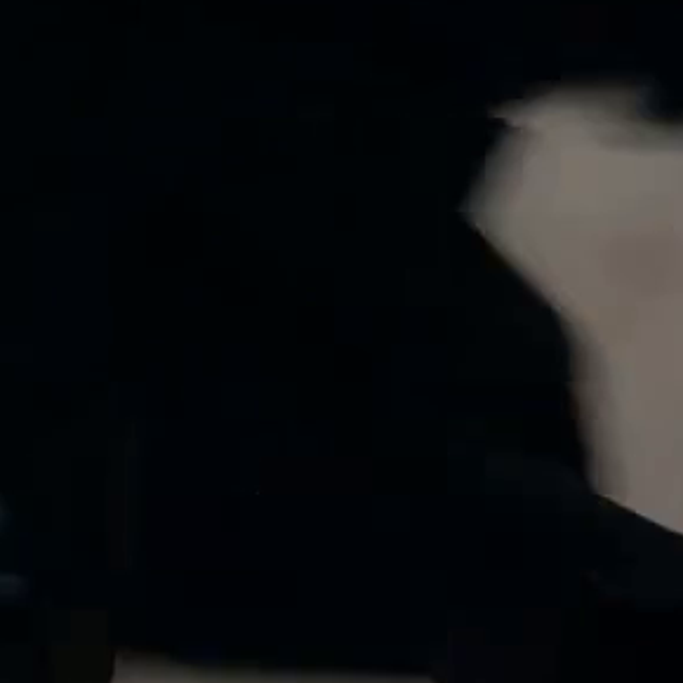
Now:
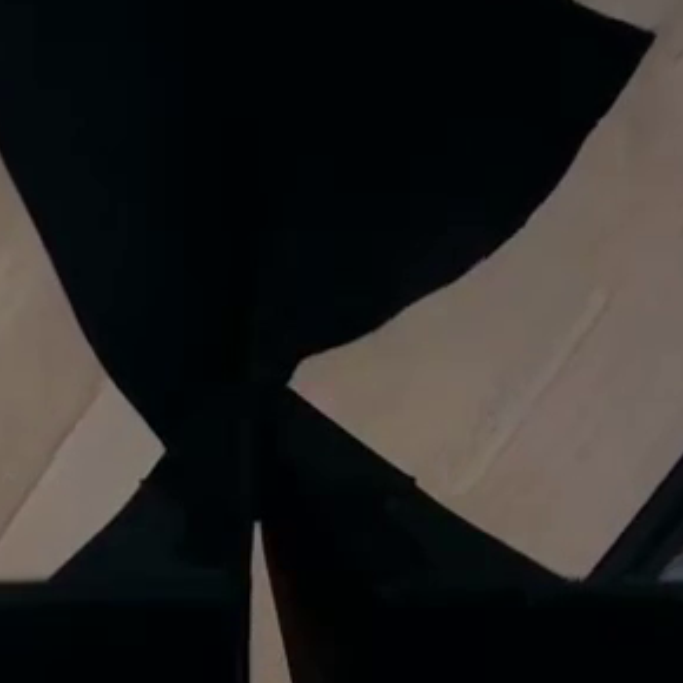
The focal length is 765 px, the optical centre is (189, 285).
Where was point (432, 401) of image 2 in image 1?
out of view
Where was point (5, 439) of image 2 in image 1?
out of view
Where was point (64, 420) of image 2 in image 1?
out of view
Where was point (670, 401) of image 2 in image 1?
out of view
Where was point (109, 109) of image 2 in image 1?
out of view
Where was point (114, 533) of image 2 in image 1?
on the gripper
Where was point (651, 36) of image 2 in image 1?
out of view
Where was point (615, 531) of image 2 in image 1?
out of view
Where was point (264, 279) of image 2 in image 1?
out of view
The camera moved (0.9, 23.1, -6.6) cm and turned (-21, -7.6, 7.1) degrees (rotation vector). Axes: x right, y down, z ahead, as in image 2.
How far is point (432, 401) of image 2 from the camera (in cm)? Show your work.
In image 1: out of view, so can't triangulate
Estimated depth ~ 29.3 cm
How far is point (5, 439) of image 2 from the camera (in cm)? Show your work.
In image 1: out of view, so can't triangulate
Estimated depth ~ 31.0 cm
